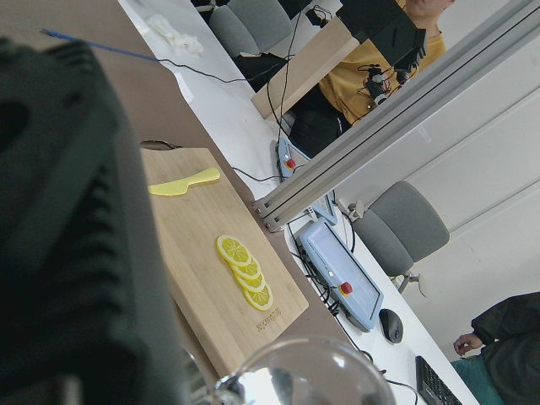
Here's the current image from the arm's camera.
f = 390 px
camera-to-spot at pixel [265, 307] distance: 55.2 centimetres.
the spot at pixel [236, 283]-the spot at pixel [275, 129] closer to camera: The spot at pixel [236, 283].
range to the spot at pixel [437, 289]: 246.9 centimetres.
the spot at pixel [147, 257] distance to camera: 8.7 centimetres.
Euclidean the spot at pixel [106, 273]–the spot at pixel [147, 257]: 1.2 centimetres.
